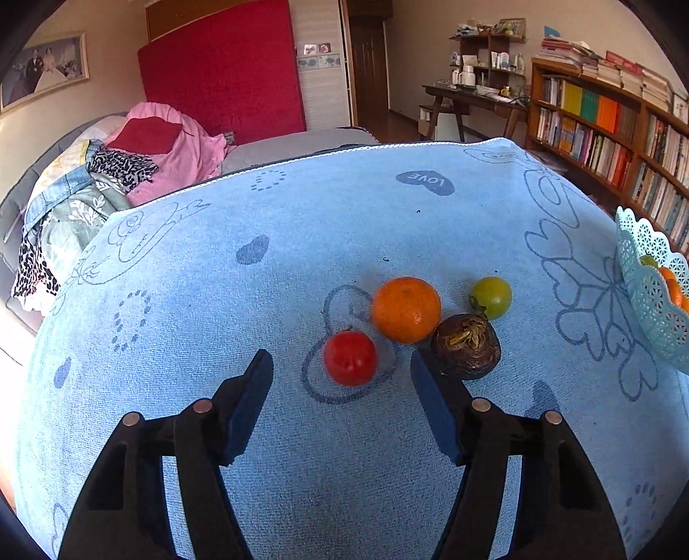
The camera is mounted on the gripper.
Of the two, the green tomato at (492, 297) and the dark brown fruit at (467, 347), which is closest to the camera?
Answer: The dark brown fruit, it seems.
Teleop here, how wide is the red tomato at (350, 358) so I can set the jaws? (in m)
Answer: 0.027 m
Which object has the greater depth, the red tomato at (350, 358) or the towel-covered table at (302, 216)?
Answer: It's the towel-covered table.
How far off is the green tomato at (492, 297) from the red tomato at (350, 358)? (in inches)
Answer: The distance is about 3.7 in.
